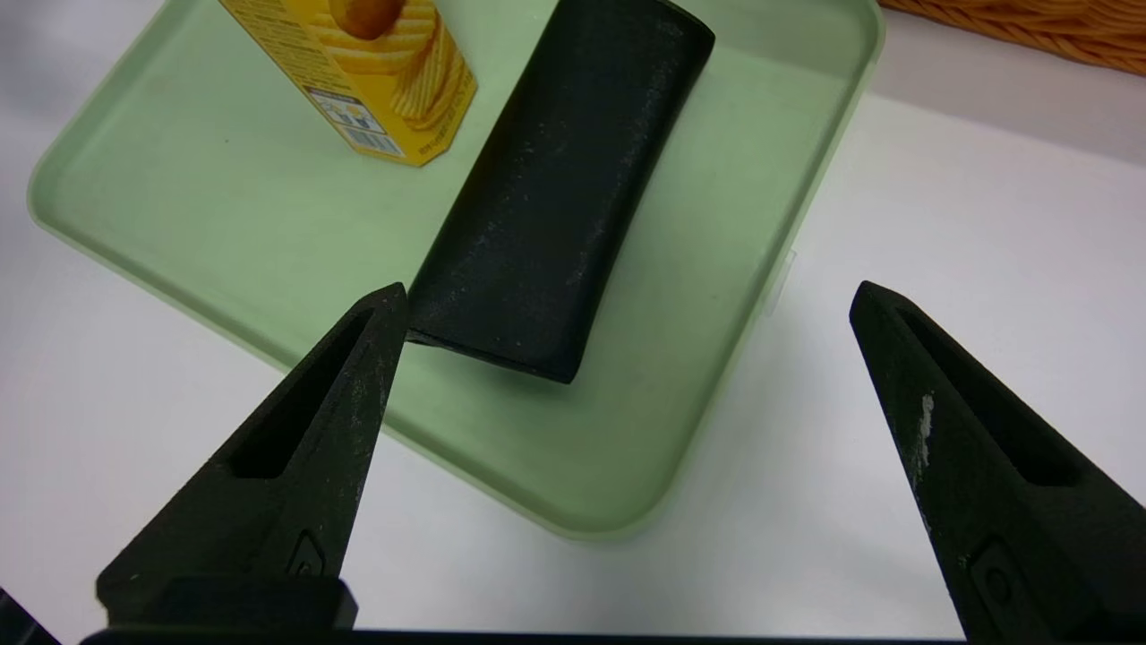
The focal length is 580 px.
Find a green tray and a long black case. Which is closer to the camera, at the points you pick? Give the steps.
Green tray: pixel (224, 225), depth ≈ 29.3 cm
Long black case: pixel (560, 188), depth ≈ 22.2 cm
Comparison: 22.2 < 29.3
Closer to the camera: long black case
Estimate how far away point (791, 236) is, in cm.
23.1
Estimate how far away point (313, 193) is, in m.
0.289
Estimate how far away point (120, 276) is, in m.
0.297
